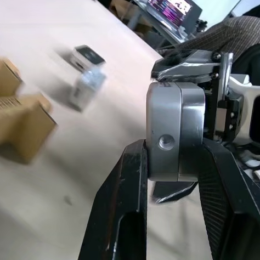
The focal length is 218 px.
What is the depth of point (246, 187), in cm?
6.4
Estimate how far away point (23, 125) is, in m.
0.163
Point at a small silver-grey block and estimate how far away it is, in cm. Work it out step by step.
Pixel: (175, 133)
Opposite edges: (175, 83), (175, 181)
Span in the image = 181 - 83 = 98 px
Physical span ≈ 4.5 cm
Distance = focal length * physical span / span in the image = 218 * 4.5 / 98 = 10.0 cm
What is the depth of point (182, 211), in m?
0.248
